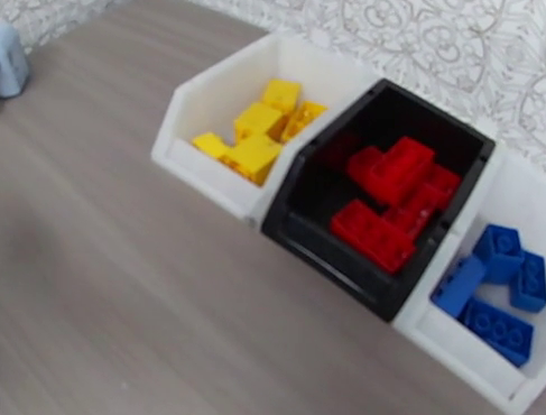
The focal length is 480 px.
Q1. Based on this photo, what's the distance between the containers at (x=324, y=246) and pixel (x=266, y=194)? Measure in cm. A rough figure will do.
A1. 6 cm

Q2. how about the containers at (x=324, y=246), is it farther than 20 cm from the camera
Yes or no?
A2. Yes

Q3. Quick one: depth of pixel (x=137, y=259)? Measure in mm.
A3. 363 mm

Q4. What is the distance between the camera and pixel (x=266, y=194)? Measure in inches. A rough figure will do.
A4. 14 in

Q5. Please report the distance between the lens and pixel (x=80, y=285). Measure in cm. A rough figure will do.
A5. 34 cm

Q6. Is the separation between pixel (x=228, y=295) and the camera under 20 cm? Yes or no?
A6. No

